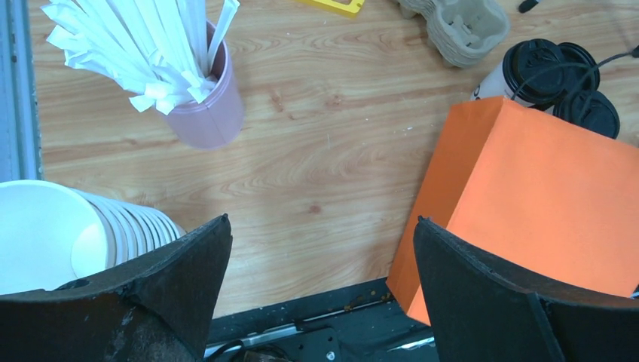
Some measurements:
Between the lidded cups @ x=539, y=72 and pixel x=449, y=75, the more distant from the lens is pixel x=449, y=75.
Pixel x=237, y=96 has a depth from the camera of 0.414 metres.
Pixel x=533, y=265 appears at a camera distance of 0.352 metres.
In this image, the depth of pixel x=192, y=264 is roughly 0.103 metres.
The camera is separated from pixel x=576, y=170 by 0.349 metres.
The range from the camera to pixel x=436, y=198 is 0.403 metres.
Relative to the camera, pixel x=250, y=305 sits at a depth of 0.436 metres.
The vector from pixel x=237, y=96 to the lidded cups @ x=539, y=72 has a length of 0.395 metres.
